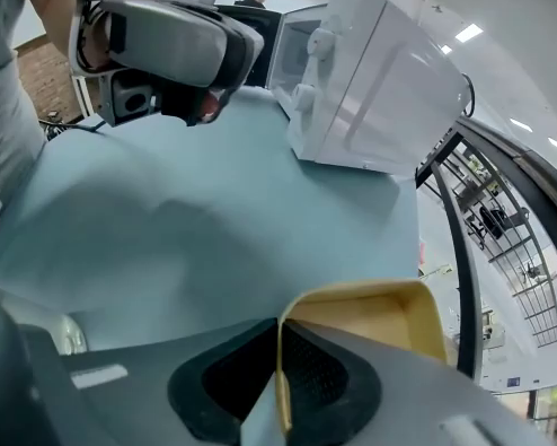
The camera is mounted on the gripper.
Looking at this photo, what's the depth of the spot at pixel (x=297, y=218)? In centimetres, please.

approximately 23.2 centimetres

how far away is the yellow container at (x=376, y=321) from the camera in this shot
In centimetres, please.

approximately 13.3 centimetres

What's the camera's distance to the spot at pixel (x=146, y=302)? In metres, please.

approximately 0.132 metres

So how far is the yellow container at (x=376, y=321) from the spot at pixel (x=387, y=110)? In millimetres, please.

approximately 311 millimetres

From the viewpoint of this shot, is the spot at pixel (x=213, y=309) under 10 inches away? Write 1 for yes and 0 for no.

1

